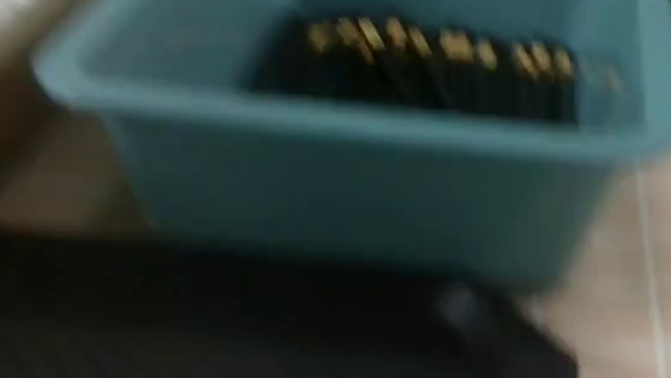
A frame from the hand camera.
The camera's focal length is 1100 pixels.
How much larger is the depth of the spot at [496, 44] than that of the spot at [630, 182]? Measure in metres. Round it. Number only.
0.10
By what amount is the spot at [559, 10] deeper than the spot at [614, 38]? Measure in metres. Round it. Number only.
0.10
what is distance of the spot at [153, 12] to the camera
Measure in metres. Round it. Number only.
0.47
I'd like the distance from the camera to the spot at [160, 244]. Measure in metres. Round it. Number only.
0.43
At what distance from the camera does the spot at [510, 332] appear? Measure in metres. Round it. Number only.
0.37
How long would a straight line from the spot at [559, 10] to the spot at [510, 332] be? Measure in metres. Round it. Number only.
0.30
